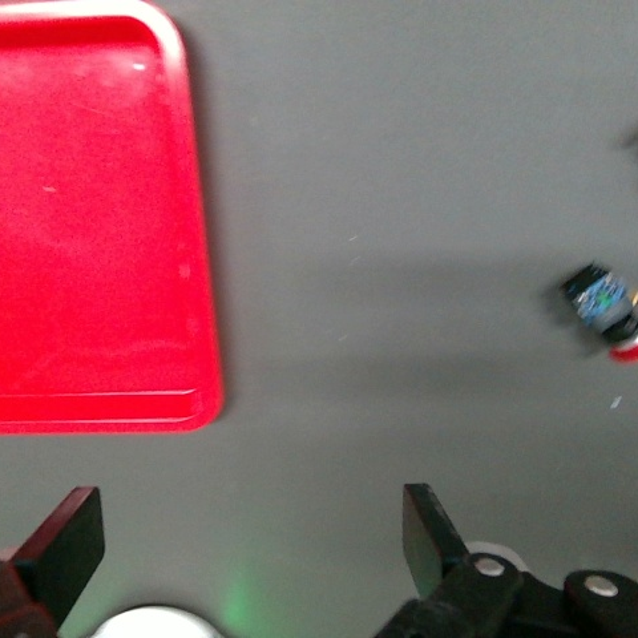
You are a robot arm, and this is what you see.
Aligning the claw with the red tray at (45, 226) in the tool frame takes 0.187 m to the left and 0.120 m up.
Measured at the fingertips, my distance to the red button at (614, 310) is 0.366 m.
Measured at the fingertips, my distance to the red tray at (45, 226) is 0.346 m.
